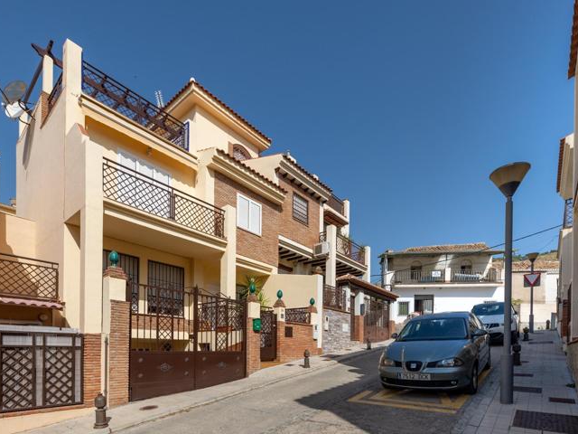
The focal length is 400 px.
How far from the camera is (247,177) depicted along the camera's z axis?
53.4ft

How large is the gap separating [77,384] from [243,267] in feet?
26.8

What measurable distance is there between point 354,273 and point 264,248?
9.71 metres

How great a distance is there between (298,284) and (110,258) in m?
9.46

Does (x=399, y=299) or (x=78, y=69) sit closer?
(x=78, y=69)

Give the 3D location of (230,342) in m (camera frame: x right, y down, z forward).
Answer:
(-1.81, 3.88, 12.38)

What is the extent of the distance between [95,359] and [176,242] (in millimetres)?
4930

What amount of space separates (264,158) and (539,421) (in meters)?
14.6

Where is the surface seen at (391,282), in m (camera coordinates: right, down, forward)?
(10.05, 6.42, 39.36)

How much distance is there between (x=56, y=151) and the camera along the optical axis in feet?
37.8

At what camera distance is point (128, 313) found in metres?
9.18

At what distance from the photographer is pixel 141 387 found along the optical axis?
29.8 ft

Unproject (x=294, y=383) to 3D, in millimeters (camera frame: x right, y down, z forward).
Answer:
(157, 4537, 10886)

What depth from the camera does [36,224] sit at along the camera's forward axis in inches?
485

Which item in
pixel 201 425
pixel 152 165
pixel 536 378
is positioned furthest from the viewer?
pixel 152 165

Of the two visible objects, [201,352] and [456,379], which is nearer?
[456,379]

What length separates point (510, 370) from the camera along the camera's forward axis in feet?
26.3

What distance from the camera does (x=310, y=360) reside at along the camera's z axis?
14.8m

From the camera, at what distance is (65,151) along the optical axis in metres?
11.1

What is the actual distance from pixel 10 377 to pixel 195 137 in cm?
1087

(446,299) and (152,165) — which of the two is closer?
(152,165)

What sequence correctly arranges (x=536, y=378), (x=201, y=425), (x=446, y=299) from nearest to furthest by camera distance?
(x=201, y=425) → (x=536, y=378) → (x=446, y=299)

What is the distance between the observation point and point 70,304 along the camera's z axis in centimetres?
1015
